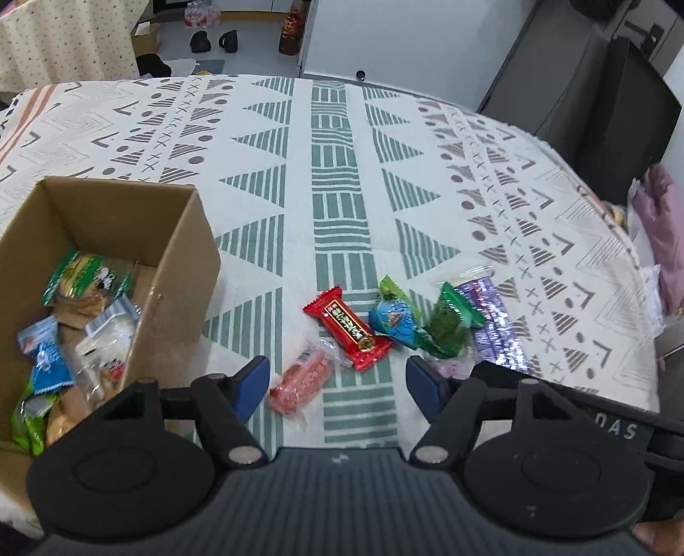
depth of point [527, 222] - 0.38 m
estimated depth of point [167, 399] - 0.08 m
depth to point [257, 497] - 0.05 m
point [114, 145] behind point [299, 346] (depth) - 0.08 m
relative depth point [430, 35] wrt point [122, 335] - 0.88 m
